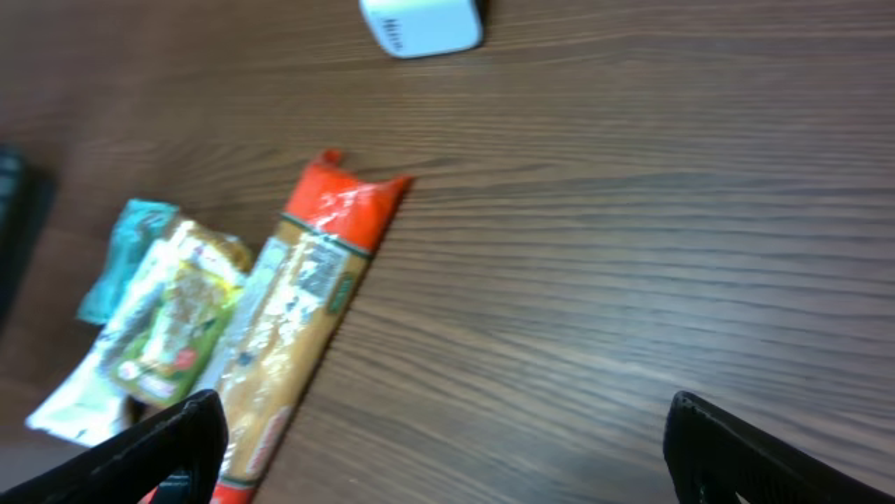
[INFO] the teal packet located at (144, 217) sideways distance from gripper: 28.5cm left
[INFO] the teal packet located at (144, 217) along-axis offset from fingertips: 32.6cm
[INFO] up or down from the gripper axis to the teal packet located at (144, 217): down
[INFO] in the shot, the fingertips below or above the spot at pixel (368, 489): above
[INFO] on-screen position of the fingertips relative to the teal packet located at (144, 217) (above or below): below
